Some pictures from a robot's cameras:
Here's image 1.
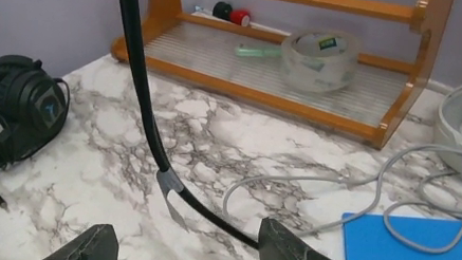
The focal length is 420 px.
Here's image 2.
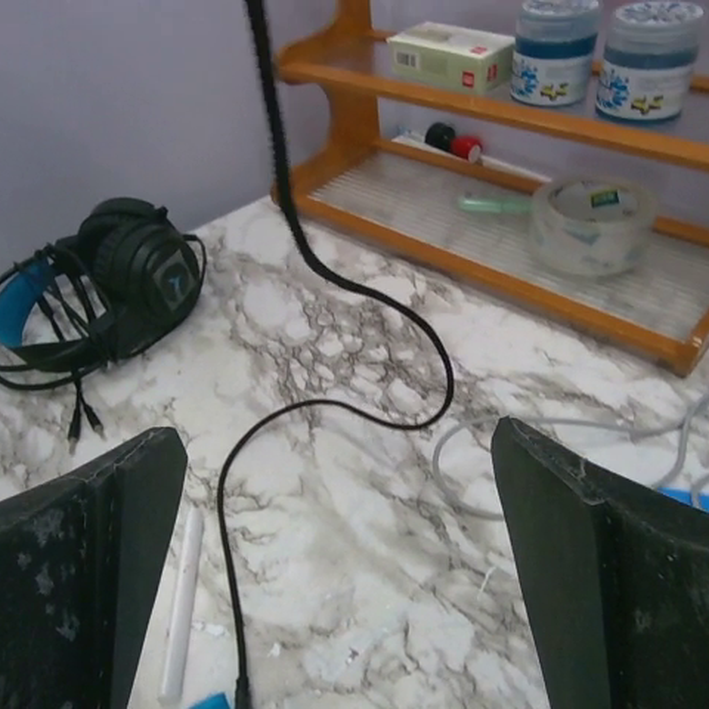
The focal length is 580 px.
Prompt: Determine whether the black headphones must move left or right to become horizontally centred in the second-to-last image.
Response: right

